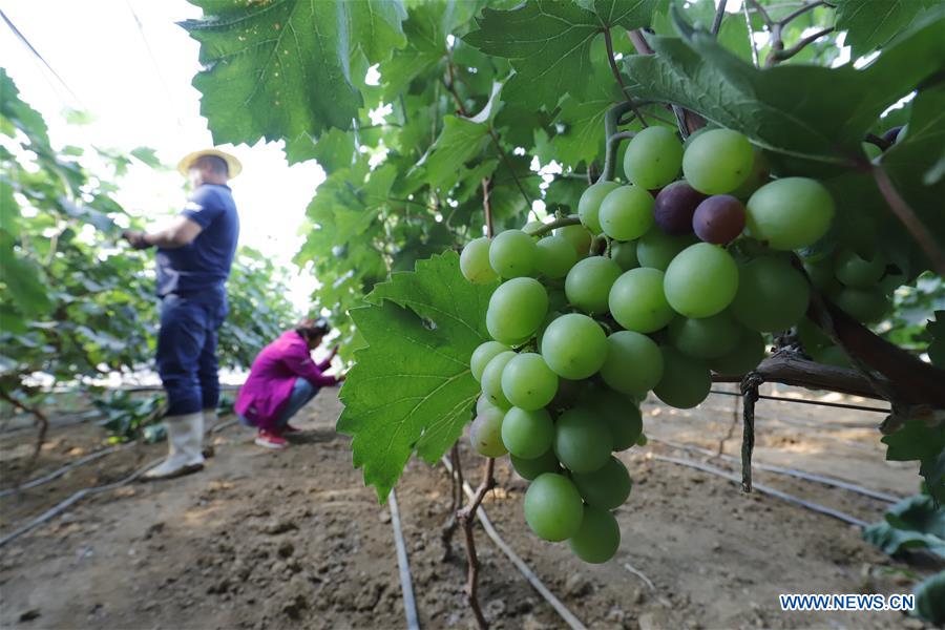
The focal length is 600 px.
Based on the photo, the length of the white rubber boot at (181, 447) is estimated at 1.2 ft.
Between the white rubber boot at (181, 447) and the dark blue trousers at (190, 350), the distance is 1.6 ft.
